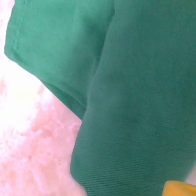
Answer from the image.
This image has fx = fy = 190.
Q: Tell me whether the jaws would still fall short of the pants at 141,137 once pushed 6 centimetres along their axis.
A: No
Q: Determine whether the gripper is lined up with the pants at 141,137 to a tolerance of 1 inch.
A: No
